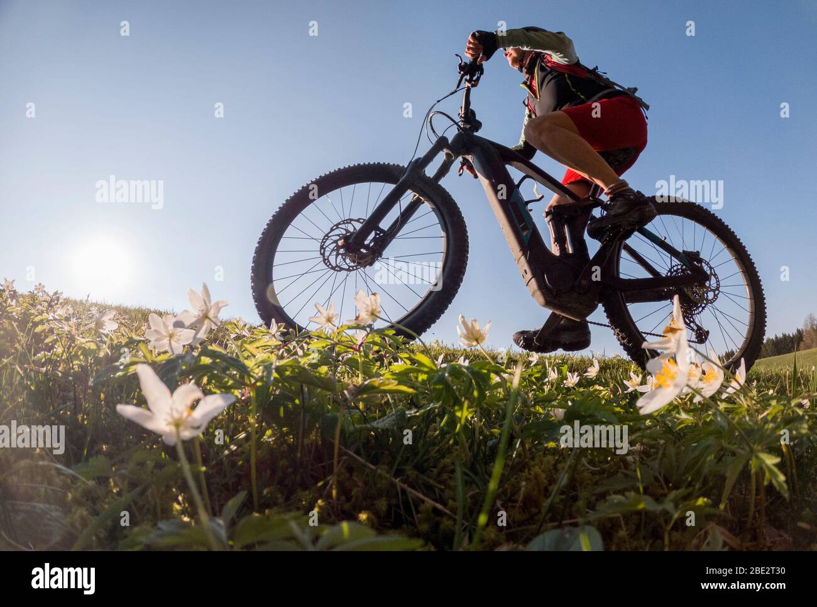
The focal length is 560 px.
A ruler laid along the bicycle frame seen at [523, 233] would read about 1.18 metres.
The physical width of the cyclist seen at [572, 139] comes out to 0.51 metres.
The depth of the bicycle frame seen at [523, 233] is 2.19 metres.
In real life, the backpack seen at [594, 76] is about 0.45 metres long.
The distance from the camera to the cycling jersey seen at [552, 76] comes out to 2.23 metres.
